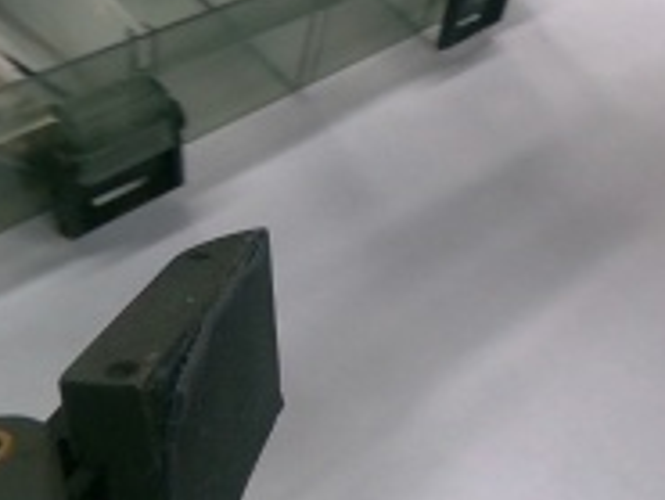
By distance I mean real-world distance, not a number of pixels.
Operator: Find the distance between the spot at pixel (508, 386) and the spot at pixel (113, 185).
Robot: 9.5 cm
Operator: In this picture, how far from the camera is the spot at pixel (382, 235)?
Robot: 19.1 cm
Operator: Along the viewing direction, how far away is the spot at pixel (113, 185)?
Robot: 16.9 cm
Operator: what depth is the spot at pixel (508, 386) at
Robot: 17.4 cm
